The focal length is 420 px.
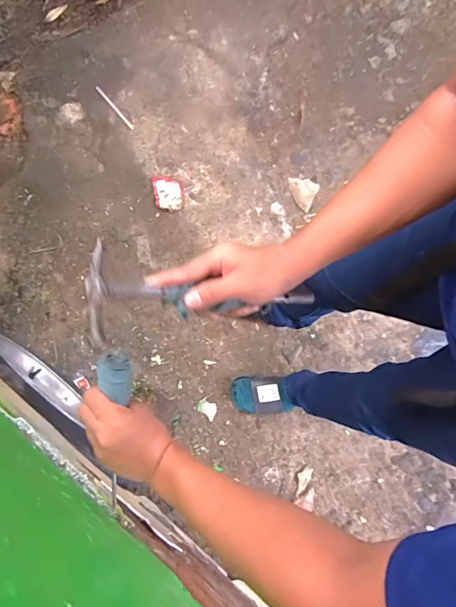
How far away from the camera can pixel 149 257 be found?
3.950 ft

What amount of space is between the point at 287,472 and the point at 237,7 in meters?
1.44

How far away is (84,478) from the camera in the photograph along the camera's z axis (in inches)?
20.17

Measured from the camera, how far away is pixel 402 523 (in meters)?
1.20

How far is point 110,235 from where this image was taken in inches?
46.74

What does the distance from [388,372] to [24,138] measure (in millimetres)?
1154

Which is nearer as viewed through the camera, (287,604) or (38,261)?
(287,604)

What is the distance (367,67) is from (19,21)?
3.736 ft

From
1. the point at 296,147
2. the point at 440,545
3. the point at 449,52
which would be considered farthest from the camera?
the point at 449,52

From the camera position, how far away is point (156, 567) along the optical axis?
0.47 meters

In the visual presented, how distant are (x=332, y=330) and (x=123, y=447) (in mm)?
967

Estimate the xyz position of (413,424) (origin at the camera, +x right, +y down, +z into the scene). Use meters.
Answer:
(0.243, 0.169, 0.620)

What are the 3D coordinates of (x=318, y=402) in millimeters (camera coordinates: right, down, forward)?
(203, 244, 1058)

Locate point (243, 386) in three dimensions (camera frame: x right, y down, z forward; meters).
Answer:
(0.028, 0.231, 1.155)

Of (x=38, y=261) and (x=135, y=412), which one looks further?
(x=38, y=261)

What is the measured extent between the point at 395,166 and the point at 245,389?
0.82m

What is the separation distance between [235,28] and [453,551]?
152.0cm

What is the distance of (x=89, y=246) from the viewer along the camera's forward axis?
1162mm

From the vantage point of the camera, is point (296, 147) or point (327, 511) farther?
point (296, 147)

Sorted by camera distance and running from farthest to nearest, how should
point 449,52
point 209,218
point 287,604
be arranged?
point 449,52, point 209,218, point 287,604

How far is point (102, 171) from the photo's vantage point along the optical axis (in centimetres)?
121.0

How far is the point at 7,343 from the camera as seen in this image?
909mm

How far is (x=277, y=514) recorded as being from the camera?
0.34 meters
